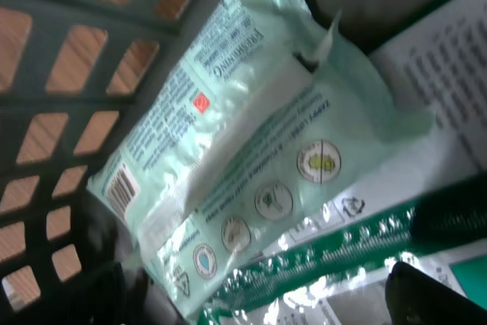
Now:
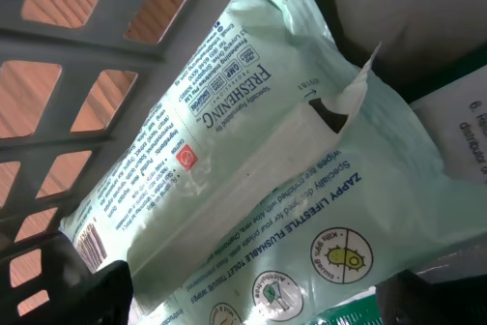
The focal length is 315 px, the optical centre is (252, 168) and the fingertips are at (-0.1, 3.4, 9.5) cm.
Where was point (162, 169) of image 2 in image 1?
[182, 114]
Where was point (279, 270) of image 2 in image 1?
[274, 179]
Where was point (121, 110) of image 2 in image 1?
[145, 75]
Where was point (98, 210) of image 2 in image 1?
[127, 157]
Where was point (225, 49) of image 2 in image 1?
[229, 19]
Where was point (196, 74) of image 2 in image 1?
[207, 39]
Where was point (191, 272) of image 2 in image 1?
[206, 195]
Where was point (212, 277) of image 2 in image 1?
[222, 198]
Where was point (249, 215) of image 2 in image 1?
[251, 141]
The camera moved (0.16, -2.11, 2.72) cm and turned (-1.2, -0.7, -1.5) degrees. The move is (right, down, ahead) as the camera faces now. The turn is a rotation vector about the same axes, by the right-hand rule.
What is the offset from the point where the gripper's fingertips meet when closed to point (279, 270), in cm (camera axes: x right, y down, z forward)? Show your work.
In image 1: (274, 179)
Lens distortion: small
Corrected for the turn = (274, 179) rotated by (1.2, 0.7, 1.5) degrees = (278, 173)
Disparity in y = 173 - 270 = -97 px
Pixels from centre = 173 - 168 = 5 px
Depth = (focal length * move down - pixels from centre * move ahead) / disparity = (315 * (-2.11) - 5 * 2.72) / (-97) = (-664.65 - 13.6) / (-97) = -678.25 / (-97) = 7.0 cm
Right of the camera = (x - centre x) * depth / focal length = (279 - 252) * 7.0 / 315 = 0.6 cm
Down from the camera = (y - centre y) * depth / focal length = (270 - 168) * 7.0 / 315 = 2.3 cm
From the fingertips = (right, down, depth) - fingertips = (0.6, 2.3, 7.0) - (-0.1, 3.4, 9.5) = (0.7, -1.1, -2.5) cm
Between the fingers? no
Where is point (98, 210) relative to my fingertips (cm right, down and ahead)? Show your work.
In image 1: (127, 157)
Lens distortion: small
Corrected for the turn = (127, 157) rotated by (1.2, 0.7, 1.5) degrees = (132, 147)
Disparity in y = 147 - 210 = -63 px
Pixels from centre = 147 - 168 = -21 px
Depth = (focal length * move down - pixels from centre * move ahead) / disparity = (315 * (-2.11) - (-21) * 2.72) / (-63) = (-664.65 - (-57.12)) / (-63) = -607.53 / (-63) = 9.6 cm
Right of the camera = (x - centre x) * depth / focal length = (98 - 252) * 9.6 / 315 = -4.7 cm
Down from the camera = (y - centre y) * depth / focal length = (210 - 168) * 9.6 / 315 = 1.3 cm
From the fingertips = (right, down, depth) - fingertips = (-4.7, 1.3, 9.6) - (-0.1, 3.4, 9.5) = (-4.6, -2.1, 0.1) cm
Between the fingers? maybe
